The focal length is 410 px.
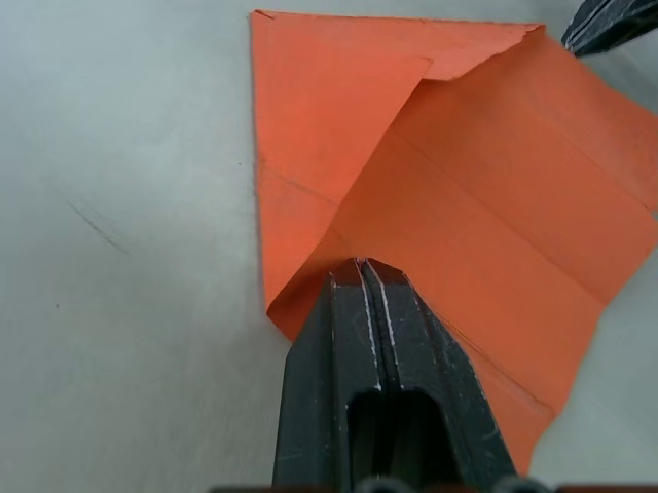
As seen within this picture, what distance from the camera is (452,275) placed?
0.352ft

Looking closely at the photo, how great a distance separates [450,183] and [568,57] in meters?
0.091

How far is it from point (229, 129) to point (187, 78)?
0.068 feet

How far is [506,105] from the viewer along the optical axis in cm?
13.7

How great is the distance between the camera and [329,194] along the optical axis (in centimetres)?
10.3

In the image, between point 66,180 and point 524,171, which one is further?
point 524,171

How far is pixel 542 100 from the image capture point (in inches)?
5.74

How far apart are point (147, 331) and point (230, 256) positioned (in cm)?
2.5

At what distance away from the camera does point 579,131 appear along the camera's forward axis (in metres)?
0.144

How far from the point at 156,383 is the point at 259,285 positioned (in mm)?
30

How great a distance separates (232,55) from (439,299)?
0.093m

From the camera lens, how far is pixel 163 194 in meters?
0.101

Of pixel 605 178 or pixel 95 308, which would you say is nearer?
pixel 95 308

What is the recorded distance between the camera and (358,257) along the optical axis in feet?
0.328

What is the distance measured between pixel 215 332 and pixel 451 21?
13.9cm

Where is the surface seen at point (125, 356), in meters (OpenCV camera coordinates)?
(-0.043, 0.024, 0.085)

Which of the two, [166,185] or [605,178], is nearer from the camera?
[166,185]

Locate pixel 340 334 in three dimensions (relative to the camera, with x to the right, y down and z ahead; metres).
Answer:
(0.002, 0.014, 0.064)

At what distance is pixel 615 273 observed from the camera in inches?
4.84

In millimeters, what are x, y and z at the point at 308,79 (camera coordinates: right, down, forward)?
(-6, -49, 120)

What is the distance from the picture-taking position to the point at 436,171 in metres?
0.118
